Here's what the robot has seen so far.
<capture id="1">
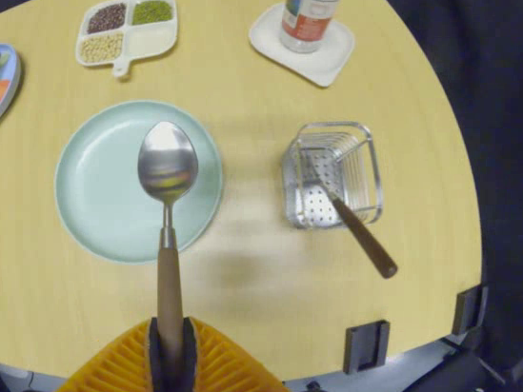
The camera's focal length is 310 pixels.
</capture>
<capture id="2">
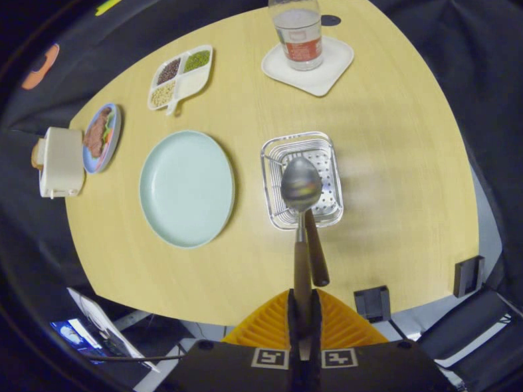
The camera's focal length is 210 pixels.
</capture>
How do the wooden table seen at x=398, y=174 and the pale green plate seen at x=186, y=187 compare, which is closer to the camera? Should be the wooden table.
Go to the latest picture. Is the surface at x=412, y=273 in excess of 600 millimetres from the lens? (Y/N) N
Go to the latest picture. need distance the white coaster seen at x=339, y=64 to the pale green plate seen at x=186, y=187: Looks like 347 millimetres.
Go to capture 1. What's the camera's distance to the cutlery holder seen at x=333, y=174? 358 millimetres from the camera.
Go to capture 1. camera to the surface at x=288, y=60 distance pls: 378 millimetres from the camera.
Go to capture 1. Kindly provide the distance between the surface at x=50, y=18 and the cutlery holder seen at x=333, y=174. 567 millimetres or so.
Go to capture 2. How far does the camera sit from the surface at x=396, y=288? Looks like 250 millimetres.
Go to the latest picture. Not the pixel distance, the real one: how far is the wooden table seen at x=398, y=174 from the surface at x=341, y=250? Close to 150 millimetres.
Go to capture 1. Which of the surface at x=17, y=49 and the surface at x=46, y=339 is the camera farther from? Farther: the surface at x=17, y=49
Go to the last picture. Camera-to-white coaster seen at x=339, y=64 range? Somewhere near 268 millimetres.
